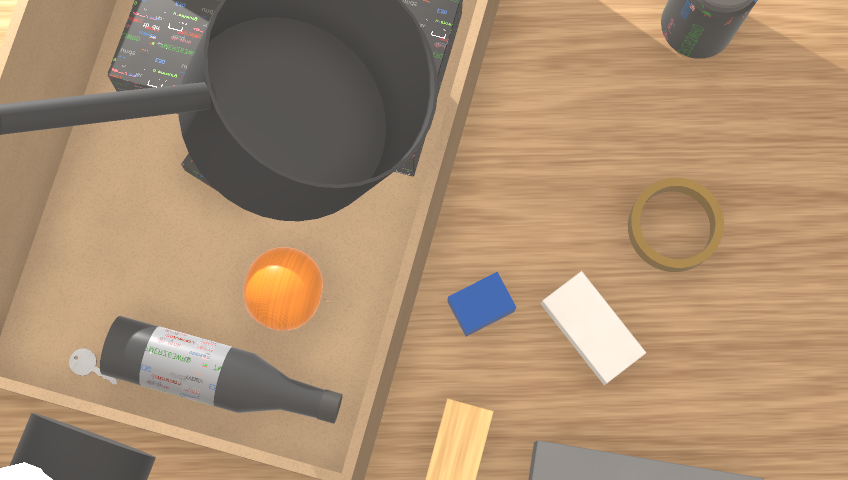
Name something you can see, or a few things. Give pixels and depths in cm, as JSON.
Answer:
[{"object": "pot", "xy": [284, 102], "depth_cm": 117.0}, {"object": "box", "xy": [593, 328], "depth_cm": 129.7}]

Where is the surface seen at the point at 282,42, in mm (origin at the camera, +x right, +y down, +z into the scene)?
(-128, -179, 1184)

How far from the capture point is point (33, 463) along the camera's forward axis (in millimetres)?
952

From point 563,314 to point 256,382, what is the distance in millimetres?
309

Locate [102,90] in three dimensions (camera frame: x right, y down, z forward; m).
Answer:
(-0.336, -0.156, 1.366)

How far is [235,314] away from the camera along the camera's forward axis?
131.8 cm

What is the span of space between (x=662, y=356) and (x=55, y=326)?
61.1 centimetres

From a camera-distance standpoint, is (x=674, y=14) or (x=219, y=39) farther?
(x=674, y=14)

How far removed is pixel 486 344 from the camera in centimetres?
131.6

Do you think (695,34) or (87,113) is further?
(695,34)

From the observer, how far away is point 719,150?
1.36m

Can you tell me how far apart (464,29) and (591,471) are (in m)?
0.48

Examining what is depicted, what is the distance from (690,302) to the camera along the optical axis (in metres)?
1.32

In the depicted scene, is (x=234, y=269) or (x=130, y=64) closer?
(x=130, y=64)

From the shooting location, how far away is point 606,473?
49.07 inches

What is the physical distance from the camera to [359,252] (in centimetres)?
133.2

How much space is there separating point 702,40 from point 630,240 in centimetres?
21.4

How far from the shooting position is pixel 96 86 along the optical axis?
1.37 meters
